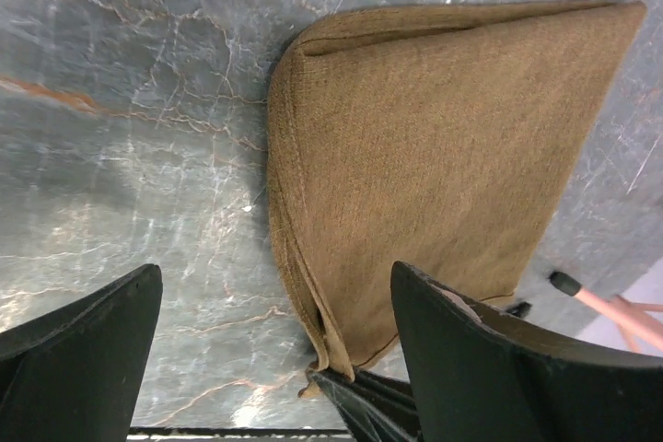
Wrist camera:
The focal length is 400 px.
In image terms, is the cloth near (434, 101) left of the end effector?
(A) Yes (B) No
B
